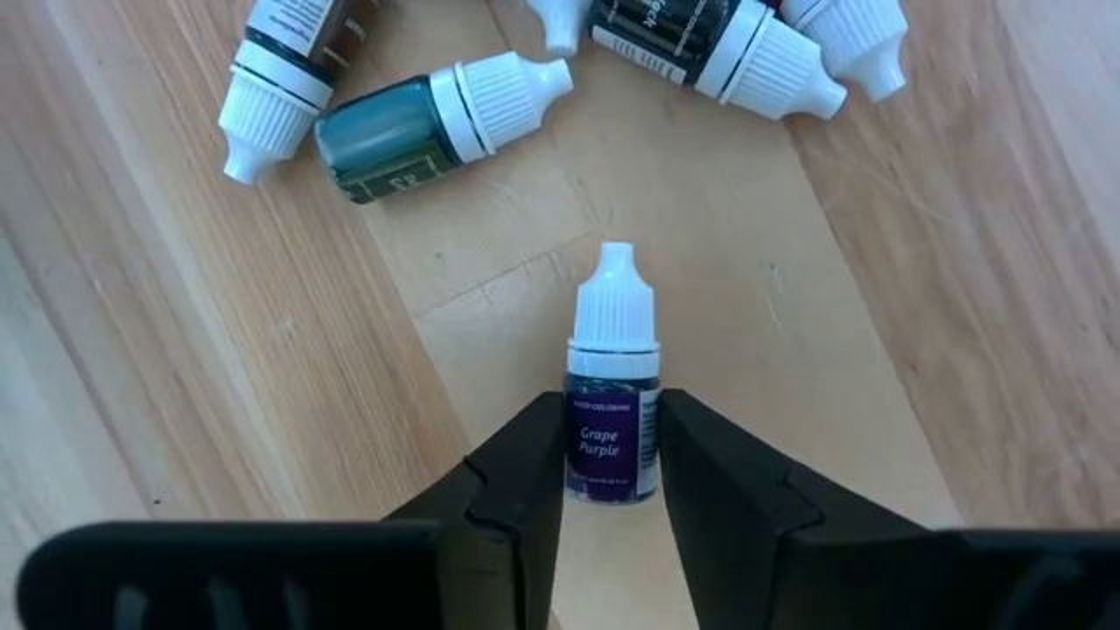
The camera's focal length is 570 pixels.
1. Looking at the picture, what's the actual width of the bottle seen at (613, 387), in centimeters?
Approximately 1.7 cm.
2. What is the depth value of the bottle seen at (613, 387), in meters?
Maybe 0.101 m.
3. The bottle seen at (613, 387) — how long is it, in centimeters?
Estimated 4.8 cm.
